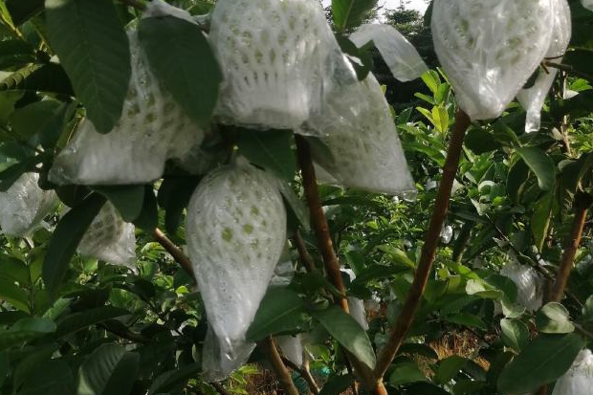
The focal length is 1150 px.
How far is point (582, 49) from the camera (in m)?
1.126
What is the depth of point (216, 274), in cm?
90.0
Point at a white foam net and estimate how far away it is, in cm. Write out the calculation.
Location: (235, 251)
Endpoints: (227, 375), (239, 159)
Size in pixels = √((239 - 227)² + (375 - 159)²) = 216 px
Real size ≈ 16.9 cm
Distance from the camera = focal length × real size / size in pixels = 1150 × 16.9 / 216 = 90.0 cm
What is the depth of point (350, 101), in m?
0.964
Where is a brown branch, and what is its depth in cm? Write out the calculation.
Location: (428, 246)
Endpoints: (379, 378), (467, 115)
Size in pixels = √((467 - 379)² + (378 - 115)²) = 277 px
Real size ≈ 23.7 cm
Distance from the camera = focal length × real size / size in pixels = 1150 × 23.7 / 277 = 98.4 cm
